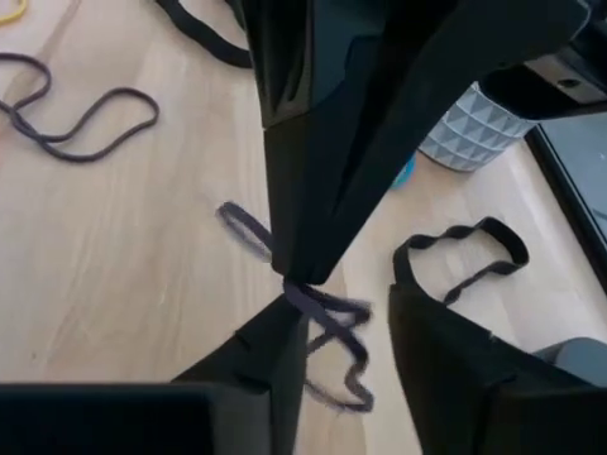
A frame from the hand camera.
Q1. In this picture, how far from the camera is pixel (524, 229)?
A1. ~38.4 centimetres.

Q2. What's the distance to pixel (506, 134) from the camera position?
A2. ~34.8 centimetres.

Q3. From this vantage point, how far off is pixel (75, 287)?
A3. ~17.5 centimetres.

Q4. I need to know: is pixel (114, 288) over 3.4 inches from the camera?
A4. Yes.

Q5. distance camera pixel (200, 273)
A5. ~20.6 centimetres.

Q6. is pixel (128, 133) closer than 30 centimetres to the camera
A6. Yes.

